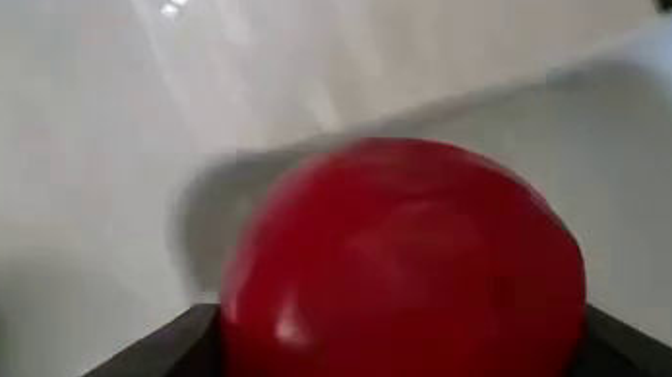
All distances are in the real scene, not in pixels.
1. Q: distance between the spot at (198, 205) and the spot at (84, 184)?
roughly 4.7 centimetres
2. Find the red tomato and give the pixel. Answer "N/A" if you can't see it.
(397, 339)
